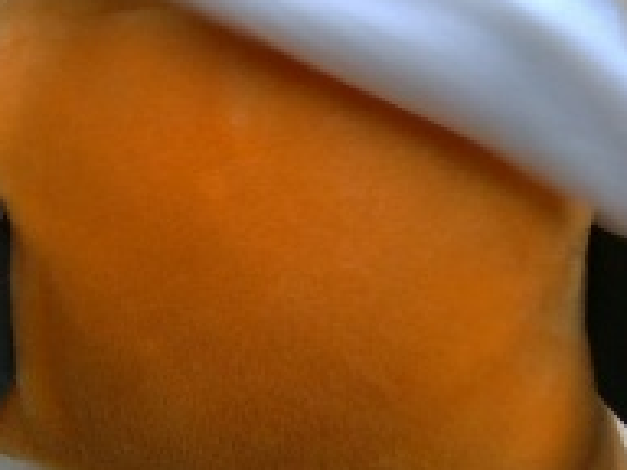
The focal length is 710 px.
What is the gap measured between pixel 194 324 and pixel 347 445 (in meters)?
0.022

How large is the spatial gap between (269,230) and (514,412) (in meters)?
0.036

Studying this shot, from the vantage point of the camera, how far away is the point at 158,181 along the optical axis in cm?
7.8

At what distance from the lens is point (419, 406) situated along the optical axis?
0.267 feet

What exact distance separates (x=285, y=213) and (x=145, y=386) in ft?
0.089

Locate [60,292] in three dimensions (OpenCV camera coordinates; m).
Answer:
(-0.030, 0.007, 0.083)

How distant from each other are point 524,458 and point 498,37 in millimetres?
48

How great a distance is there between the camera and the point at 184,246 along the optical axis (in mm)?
78

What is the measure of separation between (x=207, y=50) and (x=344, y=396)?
0.136 feet

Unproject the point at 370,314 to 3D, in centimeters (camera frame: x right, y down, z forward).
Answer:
(0.6, 0.9, 7.9)

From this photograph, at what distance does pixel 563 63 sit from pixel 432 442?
4.3 centimetres

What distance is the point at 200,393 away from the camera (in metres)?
0.082

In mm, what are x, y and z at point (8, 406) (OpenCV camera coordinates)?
(-40, 22, 89)

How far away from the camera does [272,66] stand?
78mm

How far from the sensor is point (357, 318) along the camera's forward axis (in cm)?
7.9

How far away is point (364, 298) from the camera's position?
0.257 feet

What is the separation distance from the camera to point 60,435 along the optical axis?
8.8 centimetres

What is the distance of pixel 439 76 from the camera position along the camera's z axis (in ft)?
0.247
